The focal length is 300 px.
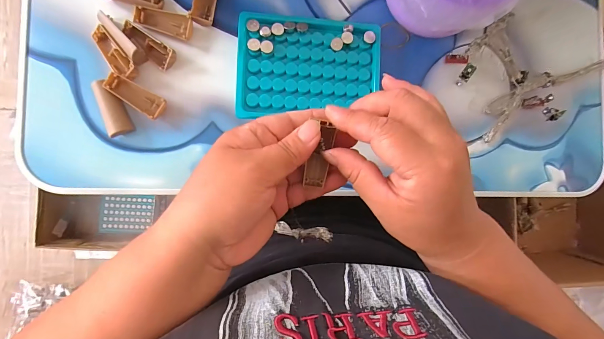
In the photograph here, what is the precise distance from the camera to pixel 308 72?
28.2 cm

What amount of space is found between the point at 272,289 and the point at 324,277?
0.037m

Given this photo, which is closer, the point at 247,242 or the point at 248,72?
the point at 247,242

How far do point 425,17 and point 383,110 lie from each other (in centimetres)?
11.9

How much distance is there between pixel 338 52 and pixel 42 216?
694 millimetres

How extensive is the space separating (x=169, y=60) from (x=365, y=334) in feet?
0.872

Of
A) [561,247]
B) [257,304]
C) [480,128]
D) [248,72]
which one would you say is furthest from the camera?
[561,247]

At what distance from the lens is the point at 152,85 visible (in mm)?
275

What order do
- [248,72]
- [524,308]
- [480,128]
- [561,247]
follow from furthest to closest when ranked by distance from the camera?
[561,247] > [480,128] > [248,72] > [524,308]

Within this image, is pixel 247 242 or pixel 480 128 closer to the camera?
pixel 247 242

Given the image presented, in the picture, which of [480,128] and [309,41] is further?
[480,128]

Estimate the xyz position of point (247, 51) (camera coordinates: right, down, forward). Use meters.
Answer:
(-0.049, -0.107, 0.273)

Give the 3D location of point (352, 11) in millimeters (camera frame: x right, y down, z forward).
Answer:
(51, -161, 306)

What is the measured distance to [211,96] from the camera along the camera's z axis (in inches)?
11.17

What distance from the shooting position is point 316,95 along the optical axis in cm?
28.1

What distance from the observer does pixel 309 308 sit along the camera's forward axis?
0.184 metres

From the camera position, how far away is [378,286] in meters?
0.203

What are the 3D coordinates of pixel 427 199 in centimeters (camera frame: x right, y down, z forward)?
(7.3, 1.7, 17.6)

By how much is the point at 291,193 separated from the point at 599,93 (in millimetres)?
373

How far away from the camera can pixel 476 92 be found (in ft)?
1.046

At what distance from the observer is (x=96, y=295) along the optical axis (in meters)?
0.171

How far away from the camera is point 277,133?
0.213 m

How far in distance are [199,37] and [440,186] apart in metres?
0.251
